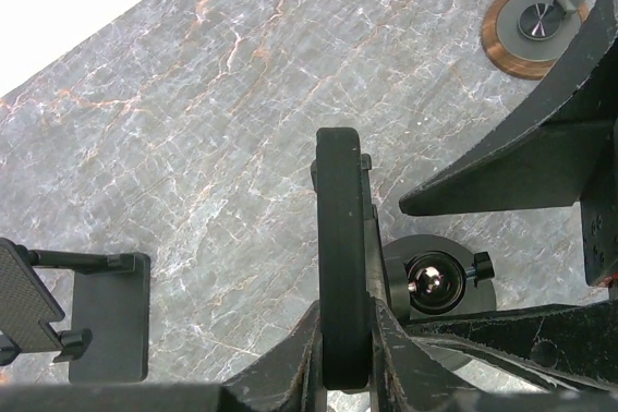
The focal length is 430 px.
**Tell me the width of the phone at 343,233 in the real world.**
1.2 cm

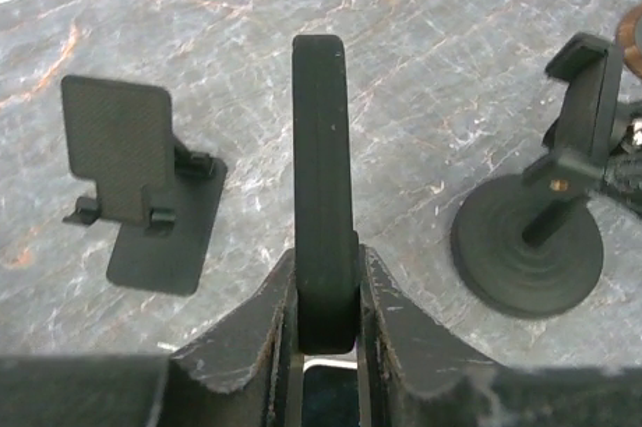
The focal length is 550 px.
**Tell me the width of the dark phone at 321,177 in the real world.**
1.1 cm

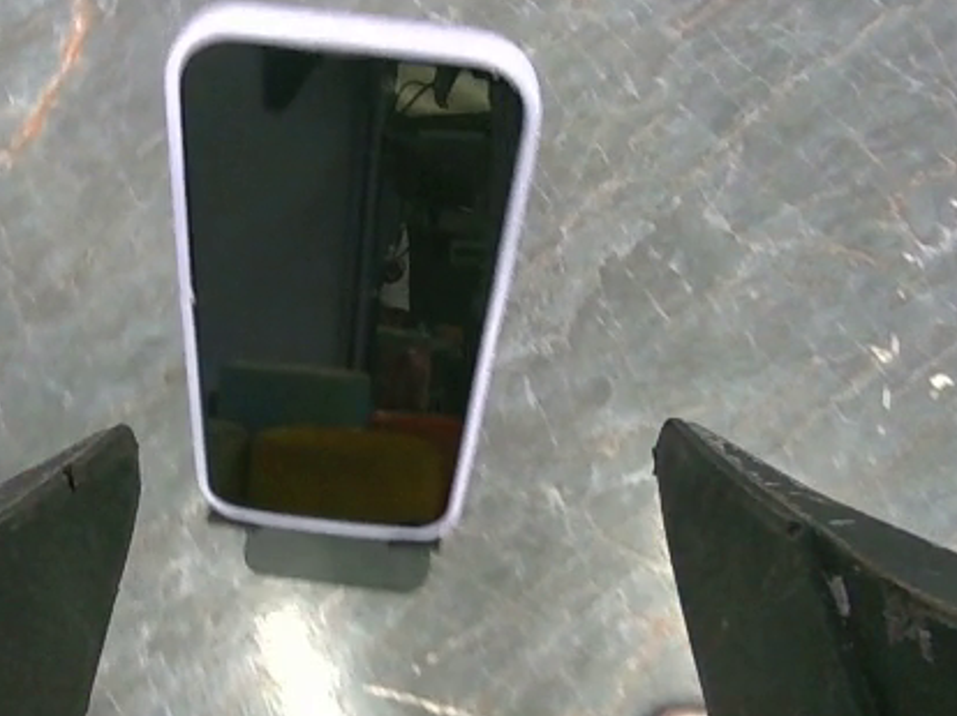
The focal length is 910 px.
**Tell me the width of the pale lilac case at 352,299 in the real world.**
7.5 cm

